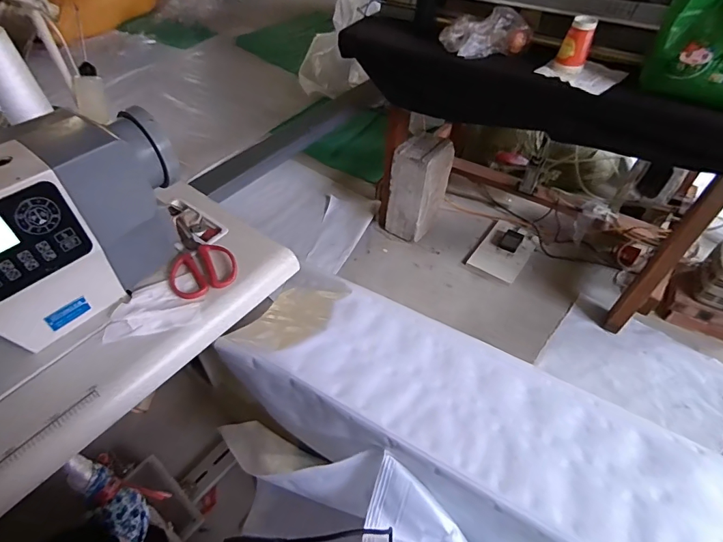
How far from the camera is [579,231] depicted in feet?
5.599

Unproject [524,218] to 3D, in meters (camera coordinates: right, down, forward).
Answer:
(0.720, -0.234, 1.948)

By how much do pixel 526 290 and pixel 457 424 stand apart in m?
1.030

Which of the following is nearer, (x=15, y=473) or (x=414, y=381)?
(x=15, y=473)

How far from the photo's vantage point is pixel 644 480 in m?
0.687

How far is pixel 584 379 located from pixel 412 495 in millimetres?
820

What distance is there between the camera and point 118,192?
511 millimetres

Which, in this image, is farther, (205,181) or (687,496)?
(205,181)

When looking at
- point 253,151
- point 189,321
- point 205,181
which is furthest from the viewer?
point 253,151

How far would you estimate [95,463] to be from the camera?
1.992ft

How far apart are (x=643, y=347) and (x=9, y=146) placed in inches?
68.07

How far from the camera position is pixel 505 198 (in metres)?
1.978

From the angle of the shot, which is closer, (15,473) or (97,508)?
(15,473)

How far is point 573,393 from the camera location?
0.781m

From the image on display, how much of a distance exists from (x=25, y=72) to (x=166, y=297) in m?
0.514

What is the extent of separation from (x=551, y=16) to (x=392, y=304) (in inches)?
41.58

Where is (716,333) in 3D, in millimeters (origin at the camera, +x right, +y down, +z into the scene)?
(1155, 206, 1493)

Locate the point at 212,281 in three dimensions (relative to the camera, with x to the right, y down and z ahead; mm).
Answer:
(-229, 16, 614)

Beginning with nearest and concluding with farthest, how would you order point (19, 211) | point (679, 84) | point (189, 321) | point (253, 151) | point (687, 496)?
point (19, 211) < point (189, 321) < point (687, 496) < point (679, 84) < point (253, 151)

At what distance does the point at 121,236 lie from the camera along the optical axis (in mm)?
530

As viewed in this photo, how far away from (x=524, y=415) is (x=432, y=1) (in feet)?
3.672

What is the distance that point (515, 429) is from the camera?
72.7 centimetres

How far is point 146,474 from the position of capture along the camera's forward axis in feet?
3.390
